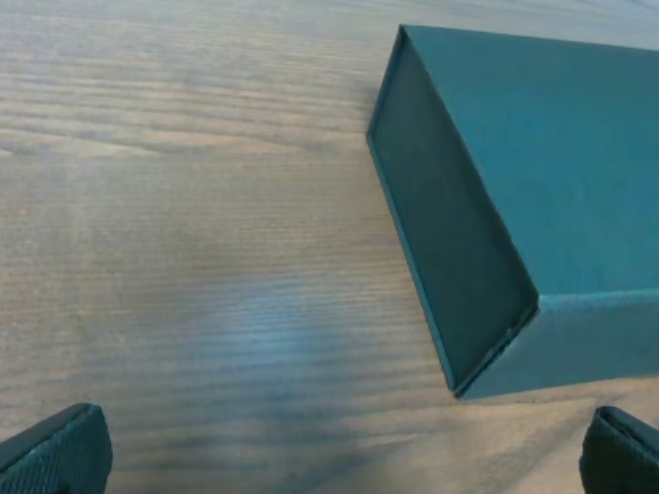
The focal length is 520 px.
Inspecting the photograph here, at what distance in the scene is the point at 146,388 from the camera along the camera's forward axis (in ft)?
0.697

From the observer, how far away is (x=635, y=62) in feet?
1.001

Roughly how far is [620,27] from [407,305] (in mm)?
478

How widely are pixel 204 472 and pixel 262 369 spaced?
4.8cm

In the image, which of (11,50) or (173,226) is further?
(11,50)

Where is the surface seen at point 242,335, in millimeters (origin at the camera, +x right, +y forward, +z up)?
(-40, 236, -40)

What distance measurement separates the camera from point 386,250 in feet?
0.933

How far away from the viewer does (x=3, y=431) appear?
19.3 cm

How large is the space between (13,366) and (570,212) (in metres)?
0.233

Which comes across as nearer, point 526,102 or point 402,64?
point 526,102

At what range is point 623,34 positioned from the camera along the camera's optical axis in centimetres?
54.1

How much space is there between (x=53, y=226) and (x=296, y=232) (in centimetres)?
12.0

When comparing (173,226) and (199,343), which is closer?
(199,343)

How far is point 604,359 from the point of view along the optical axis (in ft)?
0.764

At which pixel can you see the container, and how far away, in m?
(608, 202), 0.216 m

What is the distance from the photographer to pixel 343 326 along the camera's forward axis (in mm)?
249

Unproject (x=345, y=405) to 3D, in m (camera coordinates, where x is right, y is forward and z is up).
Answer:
(0.007, 0.224, -0.069)

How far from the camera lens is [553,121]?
24.6 cm
